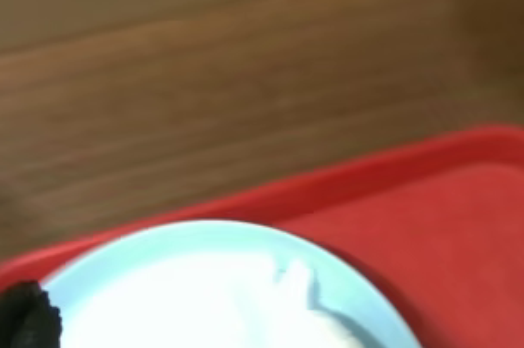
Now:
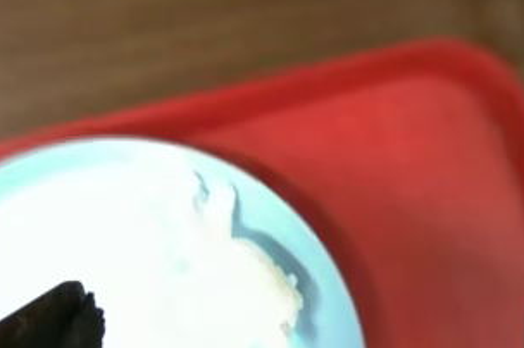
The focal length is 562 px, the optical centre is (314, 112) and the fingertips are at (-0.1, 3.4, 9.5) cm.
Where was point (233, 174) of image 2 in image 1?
[310, 251]
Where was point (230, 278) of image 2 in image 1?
out of view
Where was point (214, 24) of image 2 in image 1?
[291, 132]
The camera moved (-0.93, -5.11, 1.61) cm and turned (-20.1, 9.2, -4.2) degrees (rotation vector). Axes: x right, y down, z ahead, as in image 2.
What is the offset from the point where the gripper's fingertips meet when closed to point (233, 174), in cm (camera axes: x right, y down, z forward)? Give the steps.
Match in image 1: (310, 251)
Lens distortion: small
Corrected for the turn = (310, 251) rotated by (20.1, -9.2, 4.2) degrees = (216, 47)
Disparity in y = 47 - 174 = -127 px
Pixels from centre = 47 - 112 = -65 px
Depth = (focal length * move down - pixels from centre * move ahead) / disparity = (562 * (-5.11) - (-65) * 1.61) / (-127) = (-2871.82 - (-104.65)) / (-127) = -2767.17 / (-127) = 21.8 cm
Right of the camera = (x - centre x) * depth / focal length = (233 - 314) * 21.8 / 562 = -3.1 cm
Down from the camera = (y - centre y) * depth / focal length = (174 - 112) * 21.8 / 562 = 2.4 cm
From the fingertips = (right, down, depth) - fingertips = (-3.1, 2.4, 21.8) - (-0.1, 3.4, 9.5) = (-3.0, -1.0, 12.3) cm
Between the fingers? no
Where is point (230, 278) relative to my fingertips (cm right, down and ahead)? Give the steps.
Match in image 1: out of view, so can't triangulate
Depth by eye: about 21.1 cm
Right of the camera = (x - centre x) * depth / focal length = (230 - 314) * 21.1 / 562 = -3.2 cm
Down from the camera = (y - centre y) * depth / focal length = (278 - 112) * 21.1 / 562 = 6.2 cm
From the fingertips = (right, down, depth) - fingertips = (-3.2, 6.2, 21.1) - (-0.1, 3.4, 9.5) = (-3.1, 2.8, 11.6) cm
Between the fingers? no
